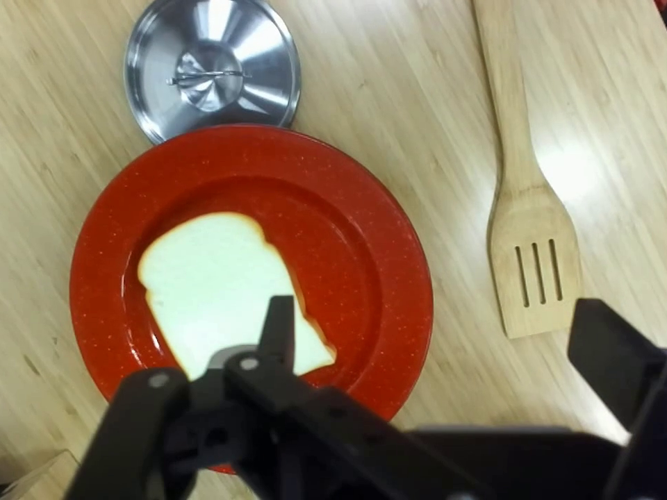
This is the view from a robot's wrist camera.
Between the spot at (260, 428) and the spot at (535, 100), the greater distance from the camera belongs to the spot at (535, 100).
From where the picture was taken, the spot at (455, 335) is about 15 in away.
The thin bar located at (212, 73) sits 14 in from the camera.
From the viewpoint of this photo, the spot at (408, 312) is 14 in away.
As the crow flies, the thin bar located at (212, 73) to the spot at (260, 428) is 12 in.
The distance from the camera to the spot at (656, 255) is 14 in.
The spot at (611, 172) sits 14 in from the camera.
